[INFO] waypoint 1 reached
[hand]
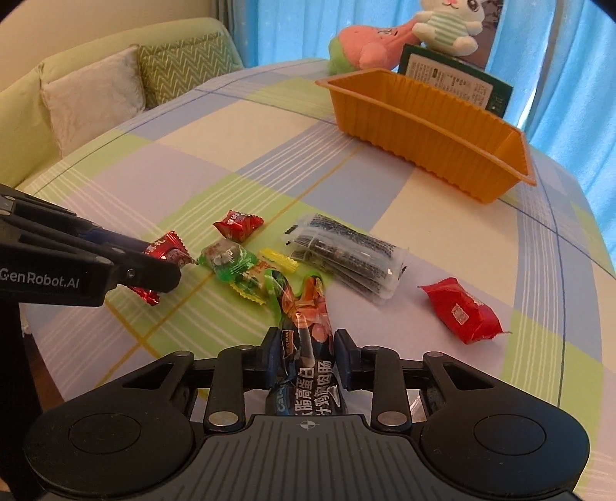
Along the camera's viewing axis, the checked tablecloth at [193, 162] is 28.1 cm out.
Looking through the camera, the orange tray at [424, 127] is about 25.8 cm away.
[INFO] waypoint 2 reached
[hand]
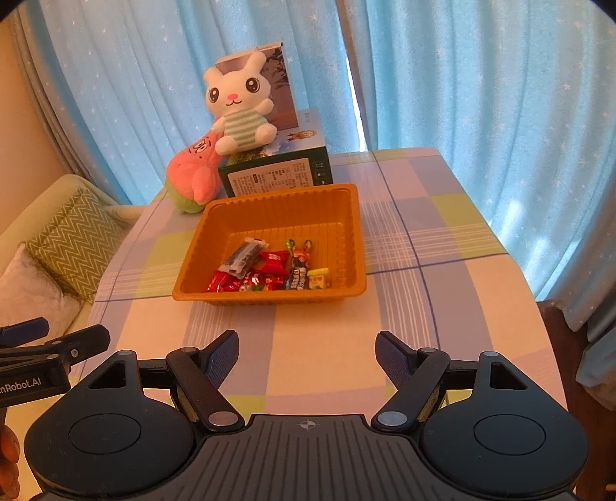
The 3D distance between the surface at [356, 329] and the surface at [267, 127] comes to 35.8 cm.
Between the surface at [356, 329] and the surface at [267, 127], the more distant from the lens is the surface at [267, 127].
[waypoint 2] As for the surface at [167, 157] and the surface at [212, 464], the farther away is the surface at [167, 157].
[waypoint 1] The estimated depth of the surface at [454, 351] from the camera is 17.5 cm.
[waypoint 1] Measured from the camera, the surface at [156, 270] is 13.5 cm away.
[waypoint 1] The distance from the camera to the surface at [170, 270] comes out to 14.6 cm.
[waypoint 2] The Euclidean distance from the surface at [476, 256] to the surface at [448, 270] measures 6.1 cm.
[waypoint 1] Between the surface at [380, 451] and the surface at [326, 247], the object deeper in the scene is the surface at [326, 247].
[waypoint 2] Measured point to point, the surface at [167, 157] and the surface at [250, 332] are 90.4 cm apart.
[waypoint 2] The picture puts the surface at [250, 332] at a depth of 39.7 cm.
